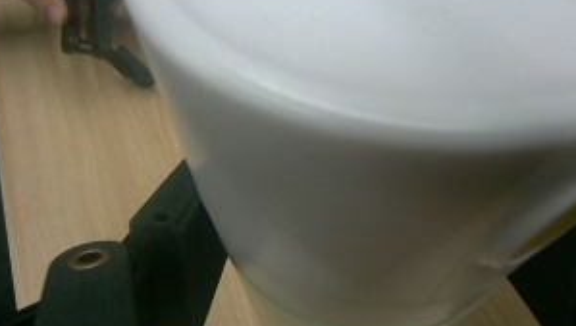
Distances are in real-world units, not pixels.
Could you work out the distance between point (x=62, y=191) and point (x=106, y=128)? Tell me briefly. Straight-line distance, point (x=62, y=191) to point (x=106, y=128): 2 in.
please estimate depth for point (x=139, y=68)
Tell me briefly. The z-distance from the camera to point (x=139, y=68) is 13 in.
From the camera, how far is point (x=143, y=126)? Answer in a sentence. The distance between the camera and point (x=143, y=126) comes out to 13 in.
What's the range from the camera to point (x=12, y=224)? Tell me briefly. The range from the camera to point (x=12, y=224) is 12 in.
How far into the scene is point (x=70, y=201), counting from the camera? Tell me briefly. The depth of point (x=70, y=201) is 12 in.
